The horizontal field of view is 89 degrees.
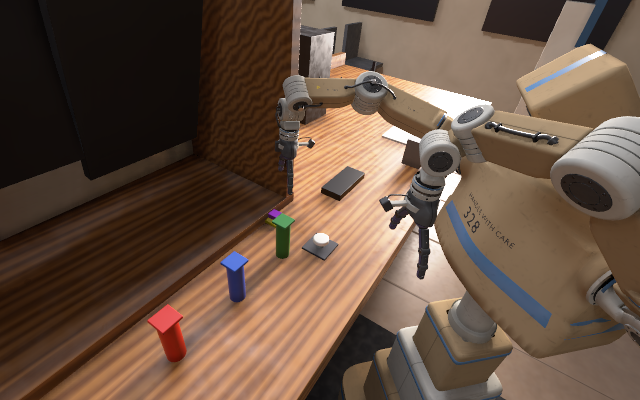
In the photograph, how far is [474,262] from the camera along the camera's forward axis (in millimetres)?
737

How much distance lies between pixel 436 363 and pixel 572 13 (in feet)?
10.106

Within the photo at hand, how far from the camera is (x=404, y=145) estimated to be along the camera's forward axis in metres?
1.753

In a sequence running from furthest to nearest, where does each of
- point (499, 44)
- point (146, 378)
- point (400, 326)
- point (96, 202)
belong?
point (499, 44), point (400, 326), point (96, 202), point (146, 378)

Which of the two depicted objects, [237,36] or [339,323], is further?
[237,36]

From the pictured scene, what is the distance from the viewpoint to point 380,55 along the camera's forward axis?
4917 mm

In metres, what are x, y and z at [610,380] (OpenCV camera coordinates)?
(1.592, 0.989, 1.788)

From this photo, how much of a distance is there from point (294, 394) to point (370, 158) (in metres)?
1.130

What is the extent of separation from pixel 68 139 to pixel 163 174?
0.451 m

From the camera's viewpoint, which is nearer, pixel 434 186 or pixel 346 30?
pixel 434 186

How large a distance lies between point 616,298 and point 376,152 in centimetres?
123.3

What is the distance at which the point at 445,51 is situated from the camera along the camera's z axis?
14.509 feet

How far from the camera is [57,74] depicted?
729 millimetres

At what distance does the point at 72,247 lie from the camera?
3.073 feet

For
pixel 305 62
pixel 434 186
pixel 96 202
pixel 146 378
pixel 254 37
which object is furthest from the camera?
pixel 305 62

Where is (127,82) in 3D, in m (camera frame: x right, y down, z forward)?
(-0.502, -0.306, 0.851)

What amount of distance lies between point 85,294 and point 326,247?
0.666m

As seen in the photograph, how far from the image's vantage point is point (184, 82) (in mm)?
1005

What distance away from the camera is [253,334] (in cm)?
81.8

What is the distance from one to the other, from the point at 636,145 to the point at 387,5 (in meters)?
4.936

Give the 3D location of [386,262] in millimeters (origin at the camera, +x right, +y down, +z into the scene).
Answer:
(215, 202, 1056)

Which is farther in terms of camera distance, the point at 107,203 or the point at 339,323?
the point at 107,203

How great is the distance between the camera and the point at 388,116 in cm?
90.5
